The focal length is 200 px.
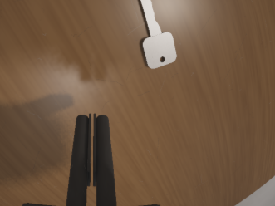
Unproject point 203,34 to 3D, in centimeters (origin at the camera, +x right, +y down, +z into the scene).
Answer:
(4.8, -4.6, 13.3)

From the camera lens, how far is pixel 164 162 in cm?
18.0

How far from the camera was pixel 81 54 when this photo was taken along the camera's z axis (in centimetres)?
11.7

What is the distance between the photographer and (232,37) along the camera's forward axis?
0.463 ft

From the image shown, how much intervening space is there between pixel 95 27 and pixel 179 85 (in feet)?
0.24

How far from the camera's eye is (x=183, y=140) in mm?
173

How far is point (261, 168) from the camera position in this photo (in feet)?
0.82

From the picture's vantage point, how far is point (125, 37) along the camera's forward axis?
120mm

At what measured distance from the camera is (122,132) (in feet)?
0.50

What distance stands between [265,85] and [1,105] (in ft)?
0.75

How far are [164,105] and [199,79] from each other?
0.03 metres

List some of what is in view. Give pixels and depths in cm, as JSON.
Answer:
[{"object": "key", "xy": [156, 38], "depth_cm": 12.2}]

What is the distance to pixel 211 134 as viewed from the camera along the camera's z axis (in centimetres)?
18.0

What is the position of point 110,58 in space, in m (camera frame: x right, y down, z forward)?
(-0.016, -0.028, 0.123)
